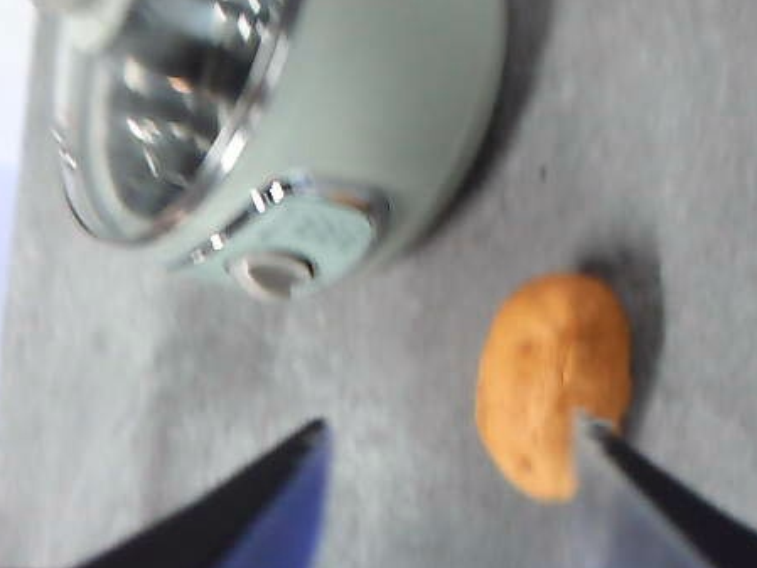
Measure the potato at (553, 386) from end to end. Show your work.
Physical size ≈ 9.3 cm
Opposite edges: (553, 273), (553, 501)
Apparent size = 501 - 273 = 228 px
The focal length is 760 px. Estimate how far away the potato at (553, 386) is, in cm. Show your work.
Depth = focal length * physical size / apparent size = 760 * 9.3 / 228 = 31.0 cm
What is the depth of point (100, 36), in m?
0.356
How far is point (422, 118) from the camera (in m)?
0.349
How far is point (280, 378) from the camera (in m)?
0.505
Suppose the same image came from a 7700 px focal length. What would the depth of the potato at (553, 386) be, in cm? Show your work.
Depth = focal length * physical size / apparent size = 7700 * 9.3 / 228 = 314.1 cm
